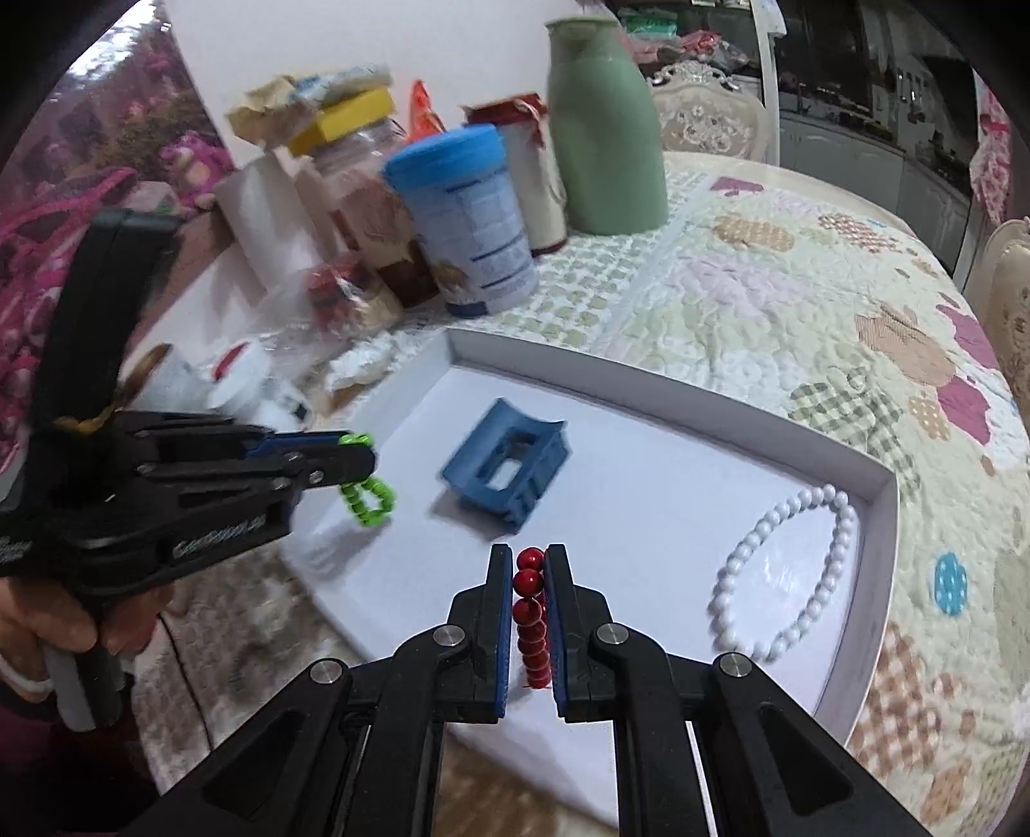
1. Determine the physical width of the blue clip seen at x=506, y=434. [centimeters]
The estimated width of the blue clip seen at x=506, y=434 is 5.3 centimeters.
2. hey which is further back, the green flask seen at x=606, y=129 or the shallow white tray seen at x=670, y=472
Of the green flask seen at x=606, y=129 and the shallow white tray seen at x=670, y=472, the one sitting further away is the green flask.
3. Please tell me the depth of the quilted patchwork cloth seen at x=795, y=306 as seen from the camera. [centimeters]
From where the picture was taken, the quilted patchwork cloth seen at x=795, y=306 is about 27.8 centimeters away.
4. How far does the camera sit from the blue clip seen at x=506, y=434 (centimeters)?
The depth of the blue clip seen at x=506, y=434 is 23.5 centimeters.
